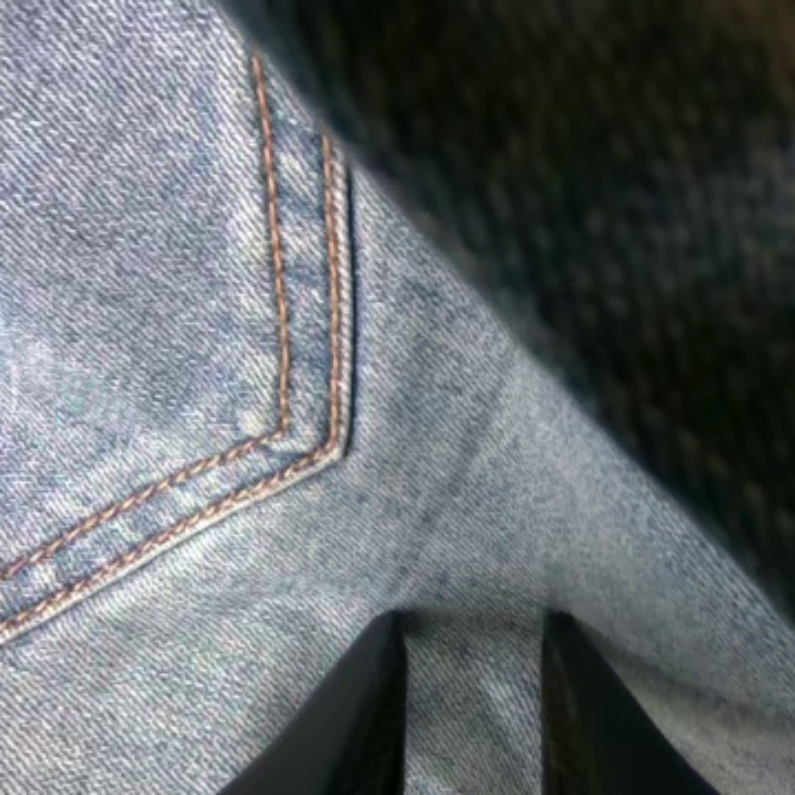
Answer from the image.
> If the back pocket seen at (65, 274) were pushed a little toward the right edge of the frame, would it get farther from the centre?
No.
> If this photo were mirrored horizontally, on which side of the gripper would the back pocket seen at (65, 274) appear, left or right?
Right.
